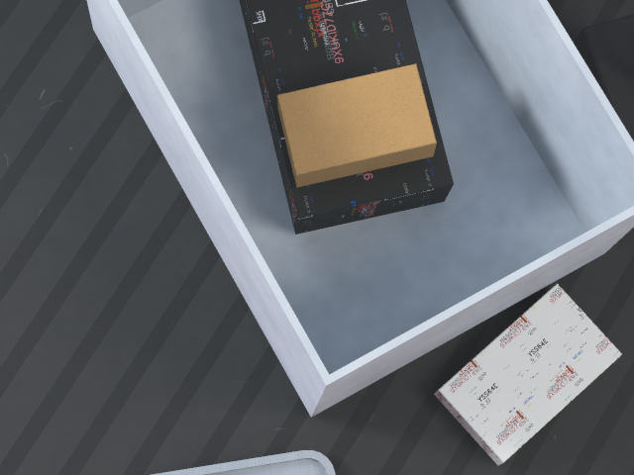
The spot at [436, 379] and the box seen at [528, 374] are 0.08m apart.
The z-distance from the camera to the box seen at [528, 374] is 1.47m.
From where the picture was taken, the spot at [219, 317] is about 1.50m away.
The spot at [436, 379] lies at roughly 1.50m from the camera.
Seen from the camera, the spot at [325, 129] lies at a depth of 1.42m.
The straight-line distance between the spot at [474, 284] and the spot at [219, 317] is 0.23m.
